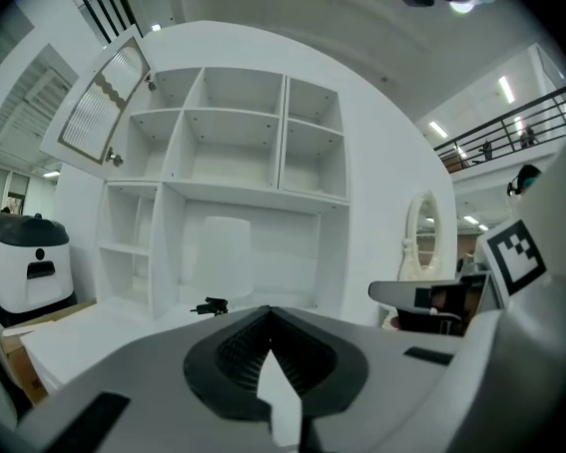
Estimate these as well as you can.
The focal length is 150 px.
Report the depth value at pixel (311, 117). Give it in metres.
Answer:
Roughly 0.818 m.
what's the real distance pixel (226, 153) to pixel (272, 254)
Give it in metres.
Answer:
Roughly 0.577 m.
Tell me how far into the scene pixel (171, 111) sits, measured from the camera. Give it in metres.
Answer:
Roughly 0.437 m.
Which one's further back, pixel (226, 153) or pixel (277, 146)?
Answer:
Pixel (226, 153).
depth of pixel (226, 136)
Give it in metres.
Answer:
Roughly 0.641 m.
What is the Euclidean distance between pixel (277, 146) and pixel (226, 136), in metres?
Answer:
Roughly 0.312 m.
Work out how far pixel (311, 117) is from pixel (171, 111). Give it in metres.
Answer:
Roughly 0.766 m.
